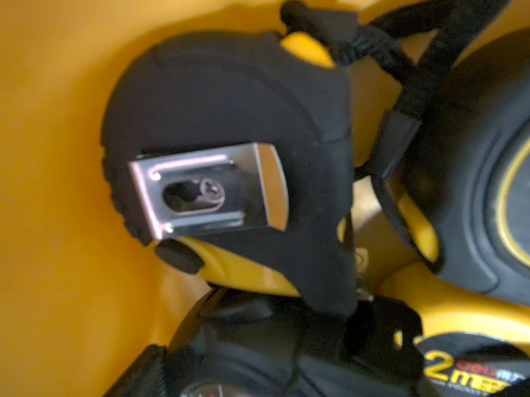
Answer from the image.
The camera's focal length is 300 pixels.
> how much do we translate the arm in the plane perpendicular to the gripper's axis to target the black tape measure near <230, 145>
left by 0.008 metres / up by 0.069 metres
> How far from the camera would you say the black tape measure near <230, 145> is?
roughly 0.062 metres
